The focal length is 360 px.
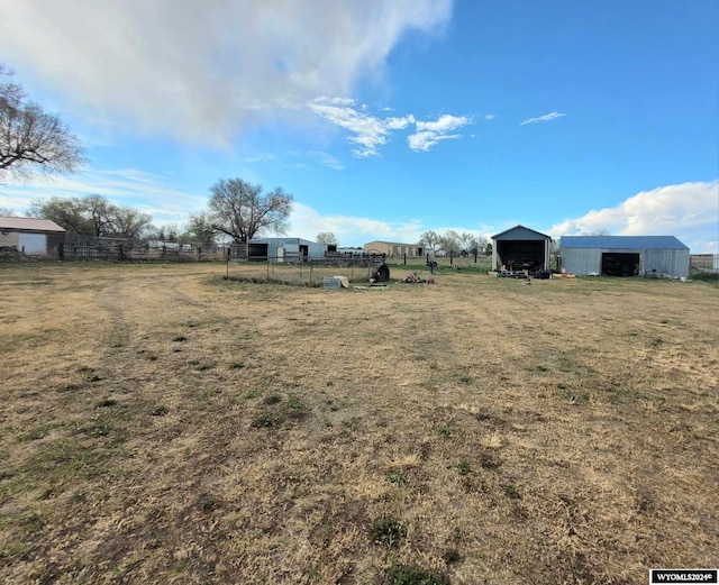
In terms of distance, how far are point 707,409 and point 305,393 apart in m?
4.52

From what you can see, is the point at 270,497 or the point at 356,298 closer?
the point at 270,497

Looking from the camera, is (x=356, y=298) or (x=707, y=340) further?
(x=356, y=298)

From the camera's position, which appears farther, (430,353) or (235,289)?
(235,289)

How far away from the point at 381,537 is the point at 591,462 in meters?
1.94

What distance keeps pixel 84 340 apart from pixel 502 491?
271 inches

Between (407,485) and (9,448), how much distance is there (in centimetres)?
325

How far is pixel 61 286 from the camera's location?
44.6 ft

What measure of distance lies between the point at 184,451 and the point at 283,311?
6901mm

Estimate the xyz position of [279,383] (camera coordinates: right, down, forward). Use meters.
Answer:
(-1.03, 1.16, 4.55)

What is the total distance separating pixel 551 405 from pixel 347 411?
2278 millimetres

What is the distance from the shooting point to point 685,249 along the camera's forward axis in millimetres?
26281

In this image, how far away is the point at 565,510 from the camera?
2.36 m

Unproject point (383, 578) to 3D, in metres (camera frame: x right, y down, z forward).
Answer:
(0.13, 1.49, 1.85)

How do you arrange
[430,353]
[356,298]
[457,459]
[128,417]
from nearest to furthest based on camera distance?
[457,459] < [128,417] < [430,353] < [356,298]

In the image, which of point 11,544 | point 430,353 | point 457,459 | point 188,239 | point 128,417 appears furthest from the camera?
point 188,239

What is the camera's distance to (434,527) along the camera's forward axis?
7.23 feet

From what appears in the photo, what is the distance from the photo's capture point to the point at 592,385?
4.62 metres

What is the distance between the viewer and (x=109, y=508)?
91.1 inches

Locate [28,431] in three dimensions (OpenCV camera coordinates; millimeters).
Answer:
(-2963, 1248, 3186)

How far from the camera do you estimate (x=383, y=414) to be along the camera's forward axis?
3.72 m

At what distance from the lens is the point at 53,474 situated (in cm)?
262

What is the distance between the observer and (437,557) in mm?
1987
